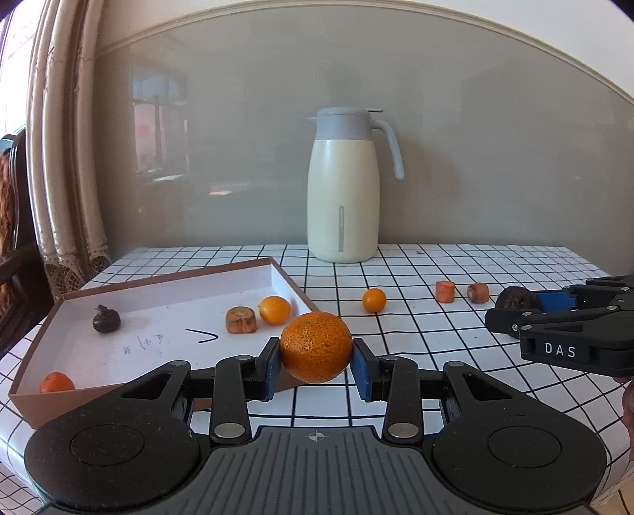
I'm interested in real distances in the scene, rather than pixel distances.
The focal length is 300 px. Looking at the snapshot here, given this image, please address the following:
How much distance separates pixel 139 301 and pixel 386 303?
34.4 cm

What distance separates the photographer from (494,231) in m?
0.633

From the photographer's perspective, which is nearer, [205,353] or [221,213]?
[205,353]

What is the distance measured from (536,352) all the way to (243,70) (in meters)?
0.672

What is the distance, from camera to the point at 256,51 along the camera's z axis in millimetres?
492

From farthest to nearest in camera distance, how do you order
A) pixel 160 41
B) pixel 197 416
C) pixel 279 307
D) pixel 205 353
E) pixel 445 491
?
1. pixel 160 41
2. pixel 279 307
3. pixel 205 353
4. pixel 197 416
5. pixel 445 491

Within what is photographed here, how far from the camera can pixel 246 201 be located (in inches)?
24.52

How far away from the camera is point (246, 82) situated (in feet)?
1.710

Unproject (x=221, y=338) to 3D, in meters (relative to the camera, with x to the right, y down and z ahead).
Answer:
(-0.110, 0.075, 0.324)

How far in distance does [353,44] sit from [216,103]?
1.052 feet

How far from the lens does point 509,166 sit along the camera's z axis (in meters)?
0.571

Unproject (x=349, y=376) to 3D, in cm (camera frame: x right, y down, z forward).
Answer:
(3.1, 10.0, 27.5)

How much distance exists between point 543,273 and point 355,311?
0.421 meters

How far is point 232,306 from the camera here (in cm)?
39.2

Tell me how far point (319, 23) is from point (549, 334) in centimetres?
67.3

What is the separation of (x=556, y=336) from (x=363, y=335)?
237 millimetres

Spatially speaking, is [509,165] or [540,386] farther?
[509,165]

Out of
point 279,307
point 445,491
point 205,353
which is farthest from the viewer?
point 279,307

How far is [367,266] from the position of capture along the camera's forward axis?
0.520 metres

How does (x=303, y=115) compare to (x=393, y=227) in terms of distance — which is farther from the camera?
(x=393, y=227)

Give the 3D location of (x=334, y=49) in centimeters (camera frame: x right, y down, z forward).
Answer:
(3.7, -47.0, 49.0)

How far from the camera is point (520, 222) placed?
2.038 ft

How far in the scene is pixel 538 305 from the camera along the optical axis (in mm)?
190
